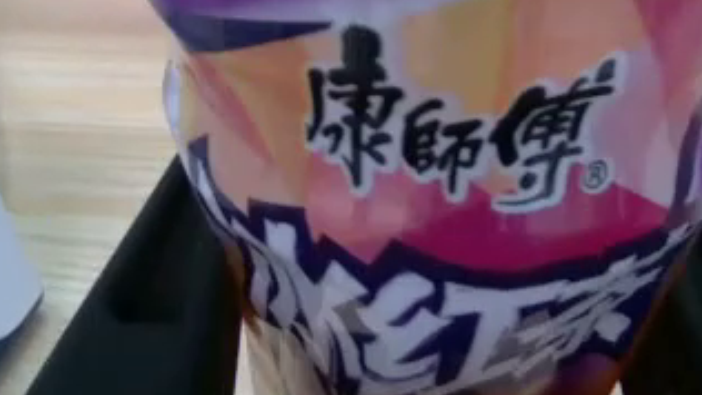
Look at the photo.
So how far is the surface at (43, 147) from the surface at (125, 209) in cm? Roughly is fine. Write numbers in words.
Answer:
seven centimetres
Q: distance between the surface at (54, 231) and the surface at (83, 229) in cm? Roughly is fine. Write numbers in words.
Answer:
one centimetre
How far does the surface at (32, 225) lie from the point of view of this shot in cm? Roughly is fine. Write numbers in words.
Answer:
twenty-eight centimetres
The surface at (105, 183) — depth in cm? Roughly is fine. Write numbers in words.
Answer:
twenty-nine centimetres
